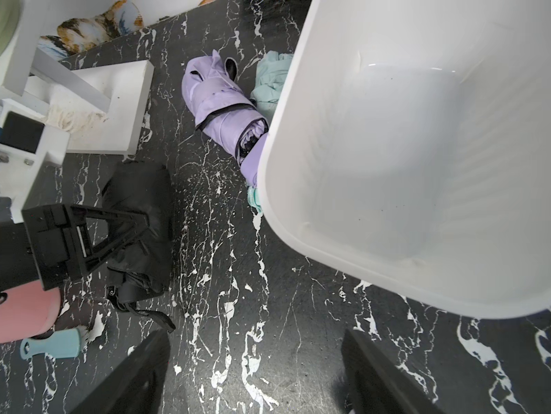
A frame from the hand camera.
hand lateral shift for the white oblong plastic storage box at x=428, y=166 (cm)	18 to the right
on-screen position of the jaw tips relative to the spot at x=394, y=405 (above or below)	above
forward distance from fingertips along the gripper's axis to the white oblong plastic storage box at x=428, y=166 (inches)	7
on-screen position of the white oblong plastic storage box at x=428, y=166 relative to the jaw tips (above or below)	above
